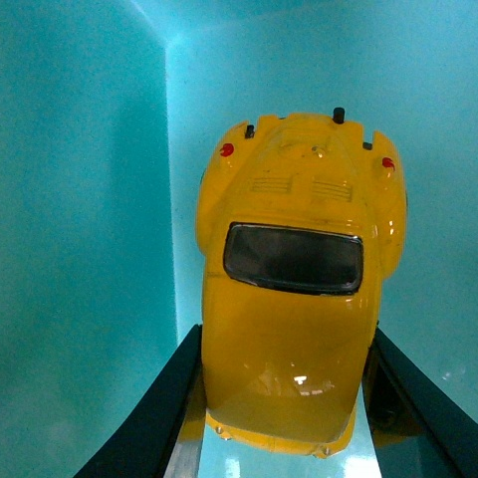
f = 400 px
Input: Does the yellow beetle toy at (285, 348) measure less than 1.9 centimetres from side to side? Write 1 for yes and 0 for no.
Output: 0
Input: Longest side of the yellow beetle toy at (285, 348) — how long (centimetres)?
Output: about 7.6 centimetres
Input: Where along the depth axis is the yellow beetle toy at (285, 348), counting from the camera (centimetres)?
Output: about 7.8 centimetres
